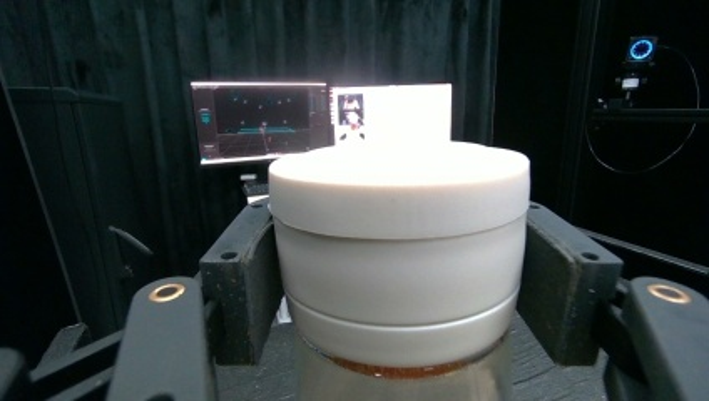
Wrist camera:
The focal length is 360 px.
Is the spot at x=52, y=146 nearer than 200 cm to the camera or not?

Yes

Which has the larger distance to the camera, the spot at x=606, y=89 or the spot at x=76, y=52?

The spot at x=76, y=52

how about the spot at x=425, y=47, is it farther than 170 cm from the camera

Yes

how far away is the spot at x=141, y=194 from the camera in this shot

196 cm

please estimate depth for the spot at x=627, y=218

126 cm

